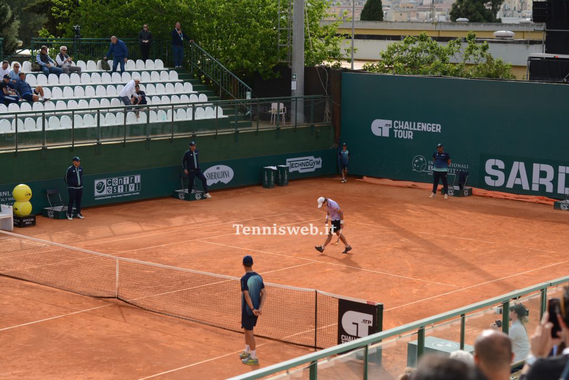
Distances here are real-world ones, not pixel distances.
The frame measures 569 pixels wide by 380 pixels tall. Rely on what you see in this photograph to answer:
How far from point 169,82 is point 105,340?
67.2 feet

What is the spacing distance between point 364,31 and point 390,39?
5326 millimetres

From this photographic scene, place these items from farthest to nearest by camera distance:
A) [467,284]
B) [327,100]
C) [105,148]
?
[327,100], [105,148], [467,284]

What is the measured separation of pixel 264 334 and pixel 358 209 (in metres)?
13.0

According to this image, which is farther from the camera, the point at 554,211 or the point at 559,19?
the point at 559,19

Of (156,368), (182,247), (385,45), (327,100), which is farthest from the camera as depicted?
(385,45)

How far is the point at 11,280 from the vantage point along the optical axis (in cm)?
1786

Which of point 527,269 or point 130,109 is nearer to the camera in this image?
point 527,269

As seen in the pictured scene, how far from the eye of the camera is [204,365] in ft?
42.4

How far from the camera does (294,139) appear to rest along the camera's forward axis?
107 ft

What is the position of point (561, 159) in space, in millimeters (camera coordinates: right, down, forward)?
(9420, -1039, 28281)

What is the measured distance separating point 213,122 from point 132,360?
17.6 metres

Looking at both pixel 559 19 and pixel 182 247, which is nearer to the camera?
pixel 182 247

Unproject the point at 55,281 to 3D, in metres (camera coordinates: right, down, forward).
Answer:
(-4.87, 1.95, 17.72)

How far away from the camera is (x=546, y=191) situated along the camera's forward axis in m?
28.7

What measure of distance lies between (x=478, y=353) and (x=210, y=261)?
1567 centimetres

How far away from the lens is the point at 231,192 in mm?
29859

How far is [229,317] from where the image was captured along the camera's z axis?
1522 centimetres

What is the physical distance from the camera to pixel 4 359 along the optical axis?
13031 millimetres

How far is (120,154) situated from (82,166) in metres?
1.50

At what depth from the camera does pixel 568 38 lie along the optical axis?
34.8 m

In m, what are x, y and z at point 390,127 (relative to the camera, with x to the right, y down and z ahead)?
(4.14, -2.45, 32.50)

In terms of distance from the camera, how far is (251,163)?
31172 millimetres
